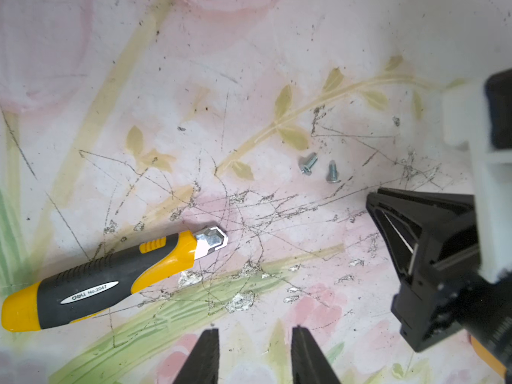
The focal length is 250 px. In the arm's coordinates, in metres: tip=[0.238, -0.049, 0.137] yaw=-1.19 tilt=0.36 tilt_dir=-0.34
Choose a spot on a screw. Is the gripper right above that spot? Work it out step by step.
Screw: at (306, 166)
Where the gripper would land: (221, 237)
Gap right in the picture: about 0.074 m
Gap up in the picture: about 0.052 m
Picture right, in the arm's axes = (cos(yaw), sin(yaw)) = (cos(-1.19), sin(-1.19)) = (0.372, -0.928)
Picture up, in the arm's axes = (-sin(yaw), cos(yaw)) = (0.928, 0.372)
Move = gap right * picture right + gap up * picture up = 0.074 * (0.372, -0.928) + 0.052 * (0.928, 0.372) = (0.076, -0.049) m
Goal = tip + move = (0.238, -0.049) + (0.076, -0.049) = (0.314, -0.098) m
Length of the move = sqrt(0.076^2 + (-0.049)^2) = 0.090 m
Lined up (within 0.02 m)? 0.090 >= 0.02, so no
